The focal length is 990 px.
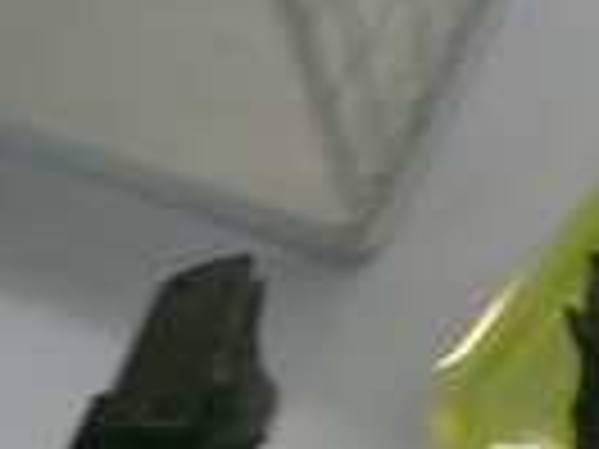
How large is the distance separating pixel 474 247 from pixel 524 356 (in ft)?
0.11

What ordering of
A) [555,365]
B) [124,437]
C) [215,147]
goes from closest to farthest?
[124,437] → [555,365] → [215,147]

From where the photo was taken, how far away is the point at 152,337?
0.09m

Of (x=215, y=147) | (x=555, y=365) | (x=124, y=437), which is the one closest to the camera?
(x=124, y=437)

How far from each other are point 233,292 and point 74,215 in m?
0.22

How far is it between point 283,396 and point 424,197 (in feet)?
0.23

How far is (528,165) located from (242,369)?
0.21 meters

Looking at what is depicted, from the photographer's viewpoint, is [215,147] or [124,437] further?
[215,147]

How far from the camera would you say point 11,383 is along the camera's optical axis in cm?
28.3

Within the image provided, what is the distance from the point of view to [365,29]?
30.0 centimetres

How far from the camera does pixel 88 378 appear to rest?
0.911 feet

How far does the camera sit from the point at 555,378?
0.25 metres

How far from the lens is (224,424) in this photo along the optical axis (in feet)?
0.26

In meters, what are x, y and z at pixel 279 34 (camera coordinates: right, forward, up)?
(-0.006, 0.307, 0.058)

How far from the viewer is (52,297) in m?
0.29

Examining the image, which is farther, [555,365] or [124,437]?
[555,365]

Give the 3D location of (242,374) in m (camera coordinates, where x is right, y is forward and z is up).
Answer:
(-0.005, 0.089, -0.014)

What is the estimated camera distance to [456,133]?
290 mm

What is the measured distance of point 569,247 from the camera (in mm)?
263

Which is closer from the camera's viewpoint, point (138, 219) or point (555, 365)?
point (555, 365)

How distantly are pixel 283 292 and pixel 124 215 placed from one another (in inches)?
2.32

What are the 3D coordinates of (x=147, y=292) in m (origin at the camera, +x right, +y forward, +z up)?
(-0.044, 0.288, -0.020)

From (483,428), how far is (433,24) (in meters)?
0.12
